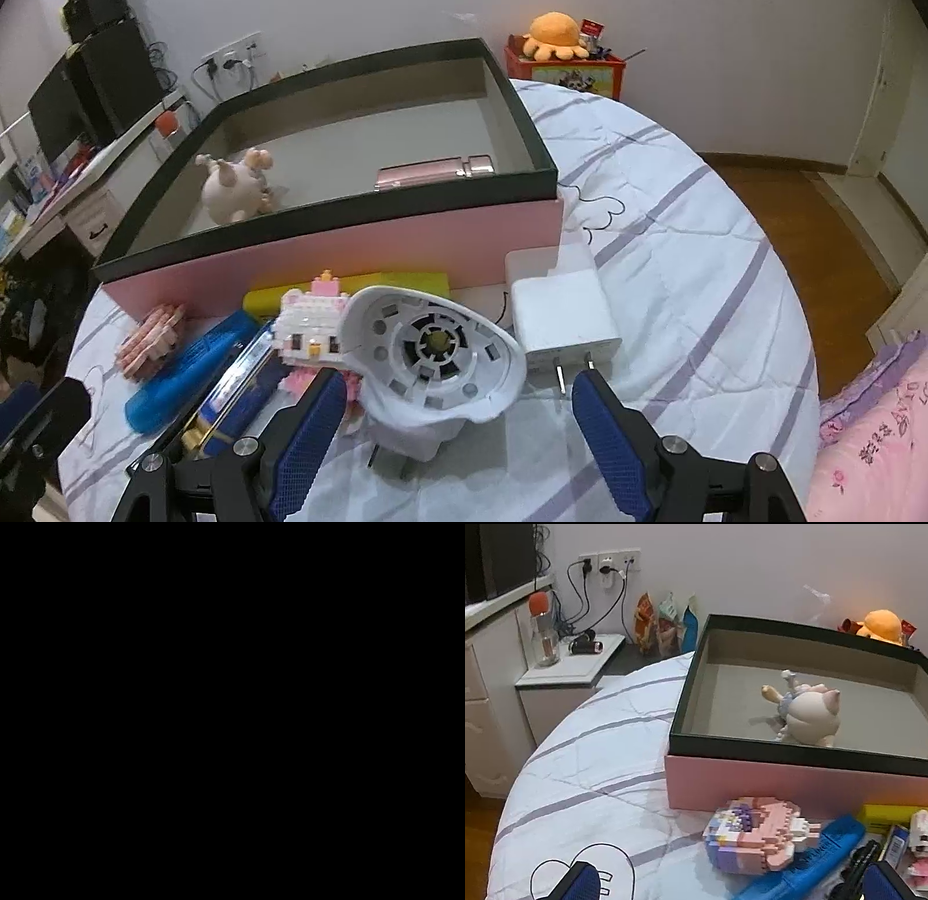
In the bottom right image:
**In terms of distance to the camera, which is greater: point (x=674, y=578) or the pale pig-like figurine @ (x=811, y=716)? Answer in a sentence.**
Of point (x=674, y=578) and the pale pig-like figurine @ (x=811, y=716), the more distant from the viewpoint is point (x=674, y=578).

**Can you tell me which is farther away, the shallow pink box @ (x=819, y=784) or the blue case @ (x=798, y=871)? Answer in a sentence.**
Comparing the blue case @ (x=798, y=871) and the shallow pink box @ (x=819, y=784), the more distant object is the shallow pink box.

**depth from camera for point (x=483, y=805)
Answer in a sentence.**
Seen from the camera, point (x=483, y=805) lies at a depth of 1.076 metres.

**If I'm looking through this camera, how far away is point (x=700, y=861)? Answer in a sentence.**
Relative to the camera, point (x=700, y=861) sits at a depth of 0.167 metres.

**i need the depth for point (x=704, y=879)
Answer in a sentence.**
Point (x=704, y=879) is at a depth of 0.156 metres.

